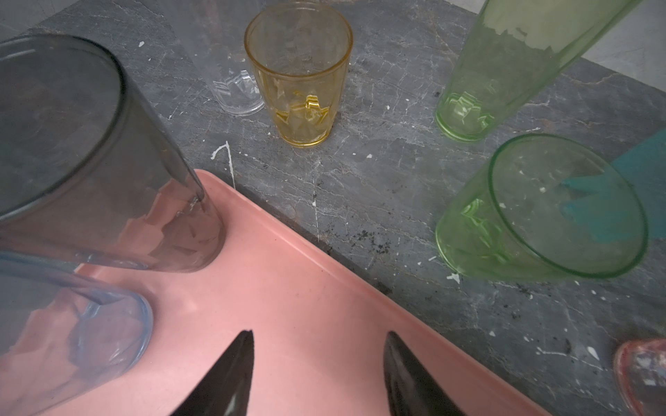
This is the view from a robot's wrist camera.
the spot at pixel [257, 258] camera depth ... 20cm.
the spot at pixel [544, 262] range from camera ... 12cm.
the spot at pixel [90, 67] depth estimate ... 10cm.
